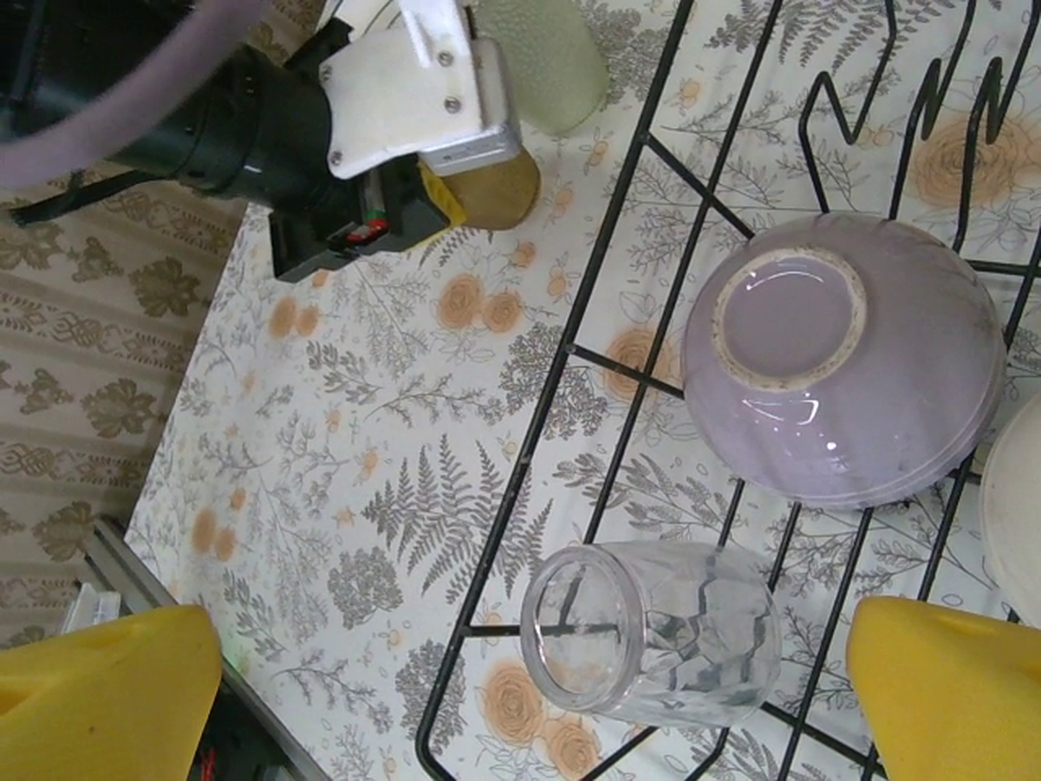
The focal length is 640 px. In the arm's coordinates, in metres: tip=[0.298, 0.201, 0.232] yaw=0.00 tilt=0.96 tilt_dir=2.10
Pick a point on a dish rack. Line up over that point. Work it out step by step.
Dish rack: at (996, 93)
Where the gripper would land: (838, 618)
Gap right in the picture ≈ 0.101 m
Gap up in the picture ≈ 0.209 m
Picture right, in the arm's axes = (cos(yaw), sin(yaw)) = (cos(0.00), sin(0.00)) = (1.000, 0.000)
Picture up, in the arm's axes = (-sin(yaw), cos(yaw)) = (0.000, 1.000)
Move = gap right × picture right + gap up × picture up = 0.101 × (1.000, 0.000) + 0.209 × (0.000, 1.000) = (0.101, 0.209) m
Goal = tip + move = (0.298, 0.201) + (0.101, 0.209) = (0.399, 0.410) m
Distance to move = √(0.101² + 0.209²) = 0.232 m
Already lined up (within 0.02 m)? 0.232 ≥ 0.02, so no
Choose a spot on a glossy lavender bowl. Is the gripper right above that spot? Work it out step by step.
Glossy lavender bowl: at (843, 349)
Where the gripper would land: (838, 618)
Gap right in the picture ≈ 0.033 m
Gap up in the picture ≈ 0.079 m
Picture right, in the arm's axes = (cos(yaw), sin(yaw)) = (cos(0.00), sin(0.00)) = (1.000, 0.000)
Picture up, in the arm's axes = (-sin(yaw), cos(yaw)) = (0.000, 1.000)
Move = gap right × picture right + gap up × picture up = 0.033 × (1.000, 0.000) + 0.079 × (0.000, 1.000) = (0.033, 0.079) m
Goal = tip + move = (0.298, 0.201) + (0.033, 0.079) = (0.331, 0.280) m
Distance to move = √(0.033² + 0.079²) = 0.086 m
Lined up (within 0.02 m)? 0.086 ≥ 0.02, so no
